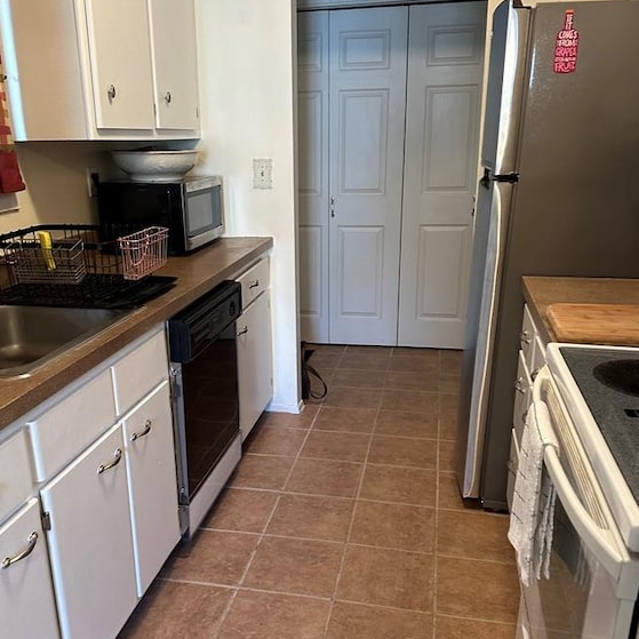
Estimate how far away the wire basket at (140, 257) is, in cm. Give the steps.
Opposite edges: (143, 228), (143, 278)
True size ≈ 16.9 cm
Size in the image = 278 − 228 = 50 px
Focal length ≈ 660 px
Distance = focal length × true size ÷ size in the image = 660 × 16.9 ÷ 50 = 223.1 cm
